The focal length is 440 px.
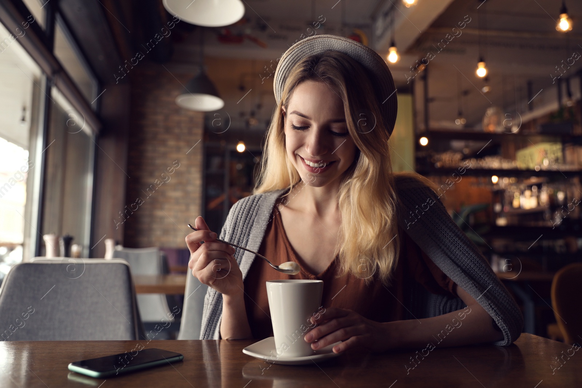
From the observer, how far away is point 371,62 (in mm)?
1109

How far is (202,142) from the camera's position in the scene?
5953 mm

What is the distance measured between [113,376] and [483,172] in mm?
5648

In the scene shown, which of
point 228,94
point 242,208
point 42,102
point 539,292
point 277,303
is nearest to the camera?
point 277,303

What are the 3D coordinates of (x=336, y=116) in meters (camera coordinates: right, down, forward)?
(0.11, -0.18, 1.01)

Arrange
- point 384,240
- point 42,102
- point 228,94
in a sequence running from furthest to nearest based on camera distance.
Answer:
point 228,94 > point 42,102 > point 384,240

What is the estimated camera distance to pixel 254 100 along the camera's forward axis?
8.14 m

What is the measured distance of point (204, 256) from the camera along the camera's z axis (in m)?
0.78

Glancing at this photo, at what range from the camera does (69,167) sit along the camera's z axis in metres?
4.21

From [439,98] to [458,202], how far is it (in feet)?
7.65

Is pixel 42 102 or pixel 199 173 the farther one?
pixel 199 173

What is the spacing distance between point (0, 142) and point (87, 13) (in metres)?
1.69

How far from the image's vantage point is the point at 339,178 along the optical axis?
1.20 metres

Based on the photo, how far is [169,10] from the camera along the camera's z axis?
8.20 ft

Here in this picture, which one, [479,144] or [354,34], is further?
[479,144]

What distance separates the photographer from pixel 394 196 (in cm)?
109

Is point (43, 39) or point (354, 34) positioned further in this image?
point (354, 34)

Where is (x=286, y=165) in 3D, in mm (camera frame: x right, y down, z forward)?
(-14, -83, 1284)

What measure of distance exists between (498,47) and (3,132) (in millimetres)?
5424

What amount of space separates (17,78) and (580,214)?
261 inches

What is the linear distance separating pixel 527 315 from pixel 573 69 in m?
4.78

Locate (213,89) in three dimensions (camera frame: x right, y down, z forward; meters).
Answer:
(-0.74, -1.00, 4.18)

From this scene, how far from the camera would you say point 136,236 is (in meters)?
5.68
